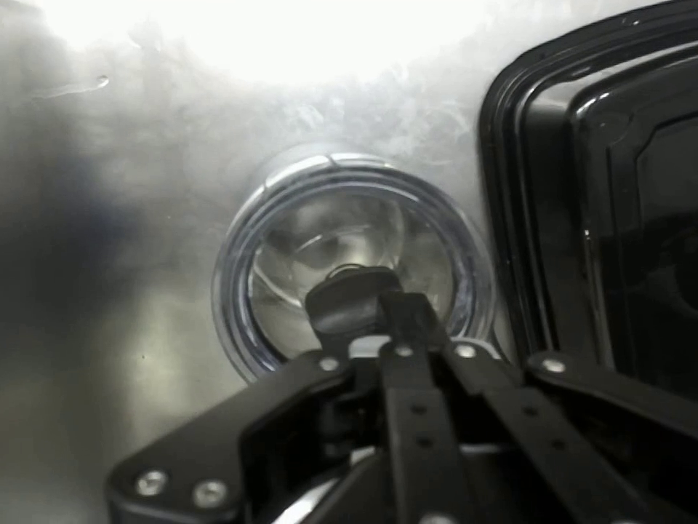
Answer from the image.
the spot at pixel (638, 358) to the spot at pixel (161, 159) dist (centimetres): 24.5
the spot at pixel (51, 228) to the spot at pixel (202, 106) dist (centimetres): 9.5
the spot at pixel (337, 44) to the spot at pixel (666, 61) dist (centimetres): 13.6
